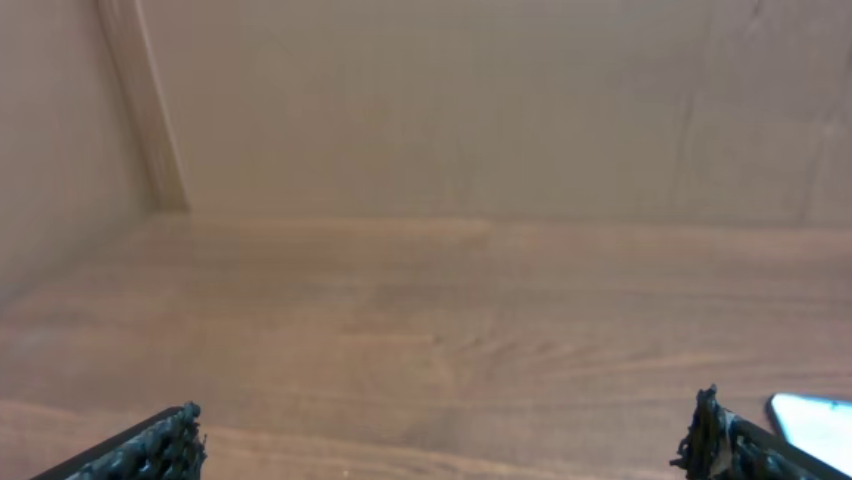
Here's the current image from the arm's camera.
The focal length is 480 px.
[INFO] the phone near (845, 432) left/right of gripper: right
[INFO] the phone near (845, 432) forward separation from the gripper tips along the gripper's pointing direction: 149 millimetres
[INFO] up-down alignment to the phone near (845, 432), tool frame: down: 150 millimetres
